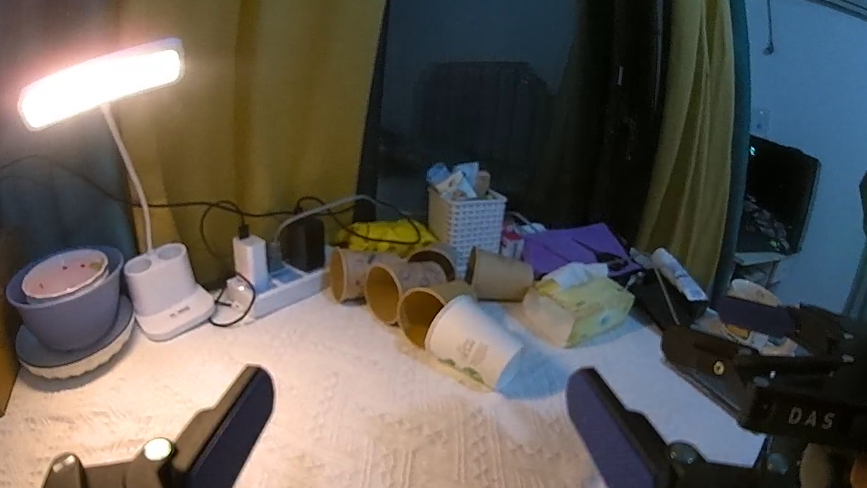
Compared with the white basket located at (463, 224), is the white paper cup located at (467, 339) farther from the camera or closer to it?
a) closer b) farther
a
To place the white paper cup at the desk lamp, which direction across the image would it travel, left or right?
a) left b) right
a
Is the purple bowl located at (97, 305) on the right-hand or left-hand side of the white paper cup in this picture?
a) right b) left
b
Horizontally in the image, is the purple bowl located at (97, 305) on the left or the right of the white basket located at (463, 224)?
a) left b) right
a
